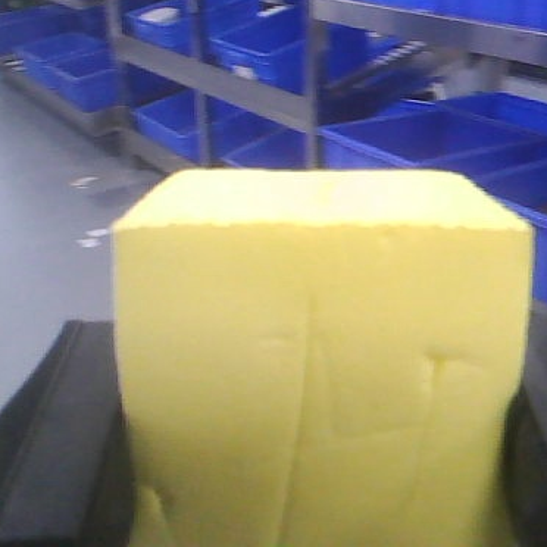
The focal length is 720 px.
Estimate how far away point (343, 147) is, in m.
1.711
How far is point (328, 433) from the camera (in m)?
0.089
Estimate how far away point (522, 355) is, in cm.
9.2
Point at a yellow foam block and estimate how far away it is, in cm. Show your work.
Position in the image: (322, 356)
Endpoints: (118, 358), (522, 358)
Apparent size = 522 - 118 = 404 px
Physical size ~ 5.0 cm
Depth = focal length * physical size / apparent size = 720 * 5.0 / 404 = 8.9 cm
